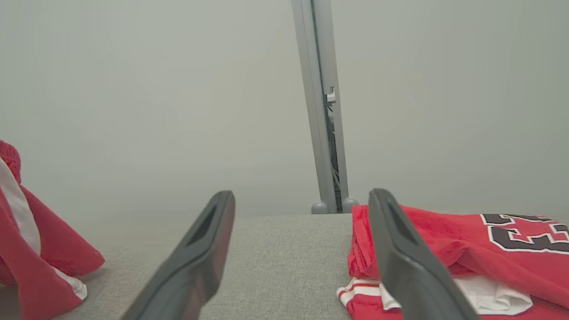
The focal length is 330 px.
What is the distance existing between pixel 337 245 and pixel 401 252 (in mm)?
333

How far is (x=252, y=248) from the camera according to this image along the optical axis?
42.5 cm

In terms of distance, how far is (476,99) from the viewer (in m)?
0.64

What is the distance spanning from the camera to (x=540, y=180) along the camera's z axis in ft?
2.18

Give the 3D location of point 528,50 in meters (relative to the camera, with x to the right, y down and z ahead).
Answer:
(0.448, -0.200, 0.581)

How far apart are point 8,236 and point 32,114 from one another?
27.70 inches

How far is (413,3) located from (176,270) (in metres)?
0.67

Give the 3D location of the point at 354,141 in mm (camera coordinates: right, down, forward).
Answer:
(157, -40, 734)

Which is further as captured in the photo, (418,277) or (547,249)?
(547,249)

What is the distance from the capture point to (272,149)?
76.8 centimetres

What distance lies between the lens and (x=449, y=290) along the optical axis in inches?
2.80

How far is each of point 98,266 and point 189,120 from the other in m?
0.42

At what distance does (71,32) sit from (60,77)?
119 millimetres

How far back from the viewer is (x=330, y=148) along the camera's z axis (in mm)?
756

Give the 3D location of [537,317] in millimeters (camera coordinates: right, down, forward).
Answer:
(196, 122, 253)

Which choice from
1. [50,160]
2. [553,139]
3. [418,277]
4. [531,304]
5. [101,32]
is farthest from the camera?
[50,160]

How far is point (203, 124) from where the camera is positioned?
0.78 metres

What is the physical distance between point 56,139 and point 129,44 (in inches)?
13.67

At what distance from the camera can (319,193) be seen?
31.03 inches

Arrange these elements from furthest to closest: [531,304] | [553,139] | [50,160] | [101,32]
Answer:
1. [50,160]
2. [101,32]
3. [553,139]
4. [531,304]

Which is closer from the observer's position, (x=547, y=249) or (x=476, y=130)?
(x=547, y=249)

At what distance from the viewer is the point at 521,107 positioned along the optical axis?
2.035 feet
